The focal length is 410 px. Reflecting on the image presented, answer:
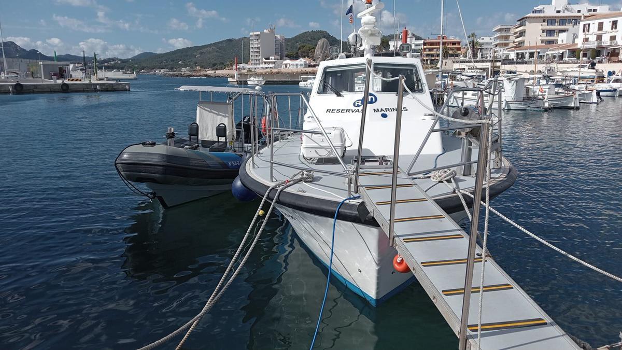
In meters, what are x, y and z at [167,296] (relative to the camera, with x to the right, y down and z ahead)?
(-2.23, 1.90, 6.43)

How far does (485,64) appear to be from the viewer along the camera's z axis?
73.0 meters

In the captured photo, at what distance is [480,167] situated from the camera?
2.52 metres

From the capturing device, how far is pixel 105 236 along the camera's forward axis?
864 centimetres

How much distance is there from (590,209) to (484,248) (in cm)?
956

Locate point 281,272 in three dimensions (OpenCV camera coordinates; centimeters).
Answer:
(-52, 170, 722)

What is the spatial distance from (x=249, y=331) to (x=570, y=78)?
55445 millimetres

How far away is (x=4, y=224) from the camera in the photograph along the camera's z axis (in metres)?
8.92

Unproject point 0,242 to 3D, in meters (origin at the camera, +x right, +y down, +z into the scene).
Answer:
(-6.08, 1.33, 8.08)

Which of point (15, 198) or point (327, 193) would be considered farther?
point (15, 198)

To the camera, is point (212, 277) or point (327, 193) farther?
point (212, 277)

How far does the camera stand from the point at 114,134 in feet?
71.7

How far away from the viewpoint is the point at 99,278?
692 centimetres

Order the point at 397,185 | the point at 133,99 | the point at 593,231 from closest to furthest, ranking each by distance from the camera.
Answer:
1. the point at 397,185
2. the point at 593,231
3. the point at 133,99

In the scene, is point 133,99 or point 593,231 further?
point 133,99

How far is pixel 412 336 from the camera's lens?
541 cm

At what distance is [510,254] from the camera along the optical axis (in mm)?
7828

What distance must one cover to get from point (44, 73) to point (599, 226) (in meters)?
82.3

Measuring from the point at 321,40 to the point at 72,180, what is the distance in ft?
56.2

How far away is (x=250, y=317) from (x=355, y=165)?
2.64m

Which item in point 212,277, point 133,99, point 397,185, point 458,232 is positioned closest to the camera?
point 458,232

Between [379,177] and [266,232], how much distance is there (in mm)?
4152

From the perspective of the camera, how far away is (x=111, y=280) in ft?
22.6
